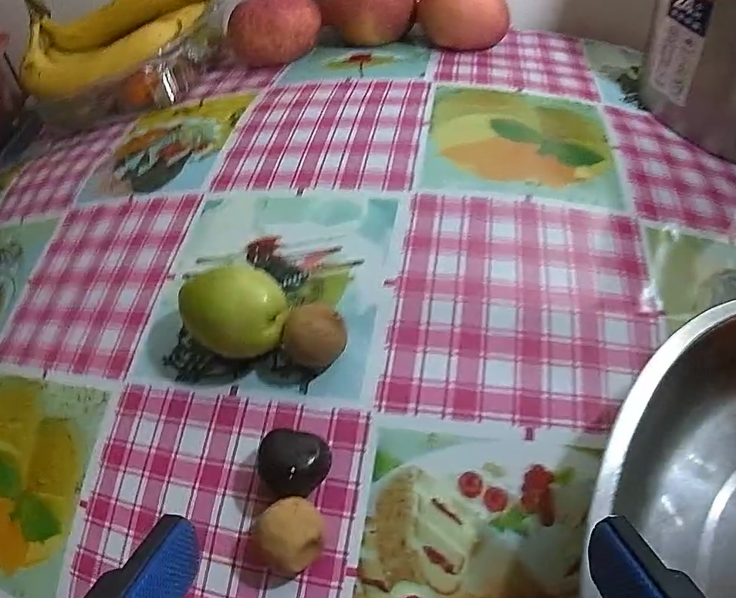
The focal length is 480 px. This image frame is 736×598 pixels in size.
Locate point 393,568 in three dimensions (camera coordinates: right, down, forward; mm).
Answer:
(8, 94, 146)

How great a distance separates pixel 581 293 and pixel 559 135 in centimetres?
12.4

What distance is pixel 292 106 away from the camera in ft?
1.038

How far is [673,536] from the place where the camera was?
0.441 ft

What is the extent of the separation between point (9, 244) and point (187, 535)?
330 mm

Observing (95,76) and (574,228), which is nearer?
(574,228)

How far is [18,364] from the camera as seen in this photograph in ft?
0.739

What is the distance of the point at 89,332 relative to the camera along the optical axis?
9.03 inches

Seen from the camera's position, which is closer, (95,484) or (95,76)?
(95,484)

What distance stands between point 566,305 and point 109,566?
0.231 metres

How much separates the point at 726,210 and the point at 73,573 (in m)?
0.398

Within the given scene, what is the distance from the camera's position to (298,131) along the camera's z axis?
29.5 cm

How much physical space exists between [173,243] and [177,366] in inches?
3.26

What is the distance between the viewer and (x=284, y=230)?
9.72 inches

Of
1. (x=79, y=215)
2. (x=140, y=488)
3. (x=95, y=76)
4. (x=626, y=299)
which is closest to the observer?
(x=140, y=488)

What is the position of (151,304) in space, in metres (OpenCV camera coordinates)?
(-0.114, -0.001, 0.233)

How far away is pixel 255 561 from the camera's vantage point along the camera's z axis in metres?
0.153

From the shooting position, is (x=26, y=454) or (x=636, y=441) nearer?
(x=636, y=441)

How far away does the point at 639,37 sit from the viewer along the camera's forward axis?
34.5 centimetres

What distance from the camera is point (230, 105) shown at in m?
0.335

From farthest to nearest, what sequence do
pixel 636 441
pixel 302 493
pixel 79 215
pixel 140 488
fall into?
pixel 79 215, pixel 140 488, pixel 302 493, pixel 636 441

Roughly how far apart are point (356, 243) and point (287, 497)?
127mm

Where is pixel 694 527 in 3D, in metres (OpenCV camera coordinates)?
(0.127, 0.082, 0.135)
